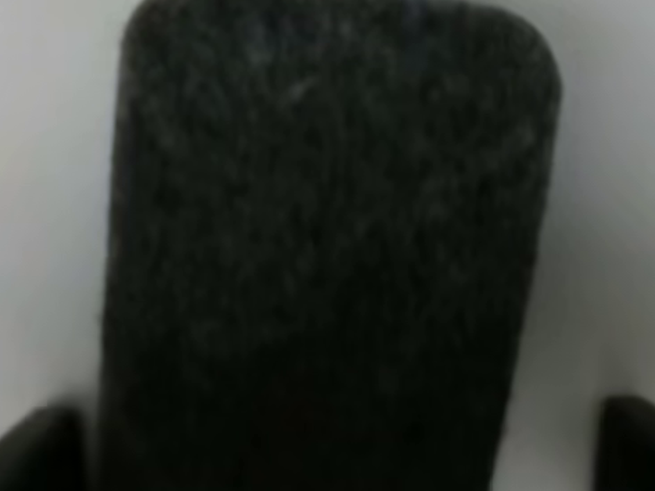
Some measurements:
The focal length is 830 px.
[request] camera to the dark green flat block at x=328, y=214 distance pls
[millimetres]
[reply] 107 millimetres
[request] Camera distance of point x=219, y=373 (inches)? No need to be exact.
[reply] 4 inches
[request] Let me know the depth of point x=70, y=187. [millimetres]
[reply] 124 millimetres
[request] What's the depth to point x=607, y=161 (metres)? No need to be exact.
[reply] 0.13 metres
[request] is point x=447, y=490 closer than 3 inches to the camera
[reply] No
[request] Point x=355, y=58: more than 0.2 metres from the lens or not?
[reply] No
